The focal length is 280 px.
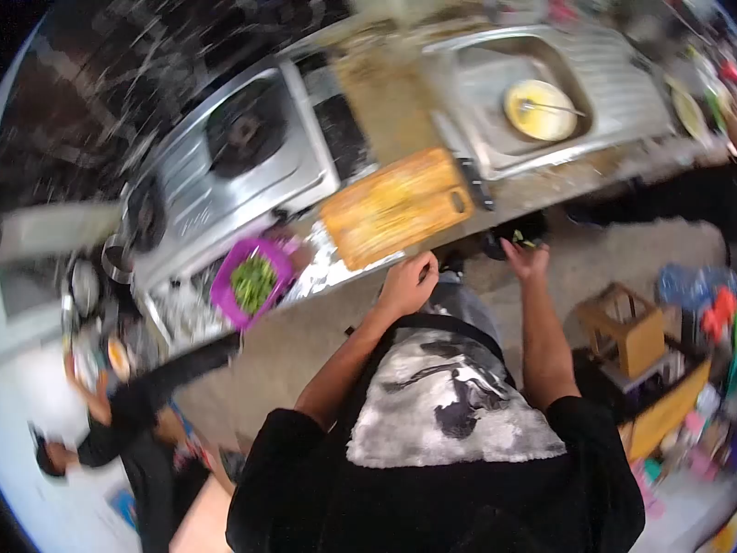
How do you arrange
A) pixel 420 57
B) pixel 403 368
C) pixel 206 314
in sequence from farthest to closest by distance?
pixel 206 314 → pixel 420 57 → pixel 403 368

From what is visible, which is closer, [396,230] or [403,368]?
[403,368]

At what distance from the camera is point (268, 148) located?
53.1 cm

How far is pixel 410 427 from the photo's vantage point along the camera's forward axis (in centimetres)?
23.3

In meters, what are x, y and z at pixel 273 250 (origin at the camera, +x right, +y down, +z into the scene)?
(-0.241, -0.067, 0.687)

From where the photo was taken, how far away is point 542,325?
42.8 centimetres

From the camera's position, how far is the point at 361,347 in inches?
18.11

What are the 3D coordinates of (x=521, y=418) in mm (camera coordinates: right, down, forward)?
(154, 145, 232)

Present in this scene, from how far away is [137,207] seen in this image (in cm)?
64.3

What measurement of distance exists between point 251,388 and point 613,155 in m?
2.49

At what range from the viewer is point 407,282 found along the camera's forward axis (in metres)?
0.47

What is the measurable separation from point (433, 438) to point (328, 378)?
0.809ft

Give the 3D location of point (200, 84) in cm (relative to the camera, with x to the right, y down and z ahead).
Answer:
(-45.2, -50.8, 52.0)

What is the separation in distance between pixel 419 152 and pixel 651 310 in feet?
4.88

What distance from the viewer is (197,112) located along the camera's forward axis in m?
0.55

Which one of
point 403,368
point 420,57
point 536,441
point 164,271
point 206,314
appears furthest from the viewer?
point 206,314

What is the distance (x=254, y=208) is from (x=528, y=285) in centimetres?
59.3

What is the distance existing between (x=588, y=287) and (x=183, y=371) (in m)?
3.17

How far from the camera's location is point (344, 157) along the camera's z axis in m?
0.61

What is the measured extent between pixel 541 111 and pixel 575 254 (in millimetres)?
1033

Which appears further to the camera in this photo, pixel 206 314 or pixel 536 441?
pixel 206 314

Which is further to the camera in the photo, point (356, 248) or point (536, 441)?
point (356, 248)

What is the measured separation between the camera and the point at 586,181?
496mm
